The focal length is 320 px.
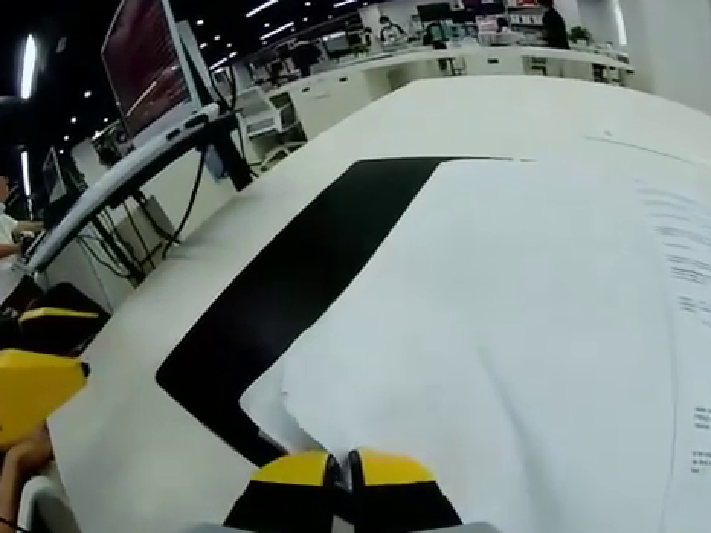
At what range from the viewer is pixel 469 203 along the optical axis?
0.762 ft

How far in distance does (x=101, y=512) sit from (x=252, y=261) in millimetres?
229

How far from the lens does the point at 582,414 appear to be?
91 mm

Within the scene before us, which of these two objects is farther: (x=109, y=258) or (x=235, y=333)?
(x=109, y=258)

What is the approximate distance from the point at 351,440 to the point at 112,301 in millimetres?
1461

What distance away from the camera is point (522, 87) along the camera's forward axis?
22.56 inches

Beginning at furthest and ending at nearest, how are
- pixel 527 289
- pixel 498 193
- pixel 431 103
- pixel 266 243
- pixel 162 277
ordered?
1. pixel 431 103
2. pixel 162 277
3. pixel 266 243
4. pixel 498 193
5. pixel 527 289

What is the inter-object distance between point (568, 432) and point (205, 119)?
352mm

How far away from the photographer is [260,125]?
9.319ft

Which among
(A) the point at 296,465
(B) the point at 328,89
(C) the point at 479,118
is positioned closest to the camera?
(A) the point at 296,465

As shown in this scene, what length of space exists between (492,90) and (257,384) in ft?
2.319

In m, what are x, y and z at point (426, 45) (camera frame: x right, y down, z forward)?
(1.281, -3.947, 4.615)

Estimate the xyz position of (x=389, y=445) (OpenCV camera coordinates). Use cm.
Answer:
(1.4, 6.8, 11.0)

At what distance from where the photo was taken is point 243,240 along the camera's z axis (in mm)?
306

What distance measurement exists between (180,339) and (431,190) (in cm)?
23.5

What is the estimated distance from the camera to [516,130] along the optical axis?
1.152ft

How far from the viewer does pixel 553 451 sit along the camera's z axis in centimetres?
8.5

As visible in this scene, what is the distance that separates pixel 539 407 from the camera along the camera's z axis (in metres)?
0.101

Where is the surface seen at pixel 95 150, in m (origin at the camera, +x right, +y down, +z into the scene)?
(-4.285, -2.187, 3.882)

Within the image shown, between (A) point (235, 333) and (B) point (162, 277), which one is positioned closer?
(A) point (235, 333)

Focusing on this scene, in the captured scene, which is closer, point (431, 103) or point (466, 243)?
point (466, 243)

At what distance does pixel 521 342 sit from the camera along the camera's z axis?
0.419 feet

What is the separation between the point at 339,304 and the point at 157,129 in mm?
402
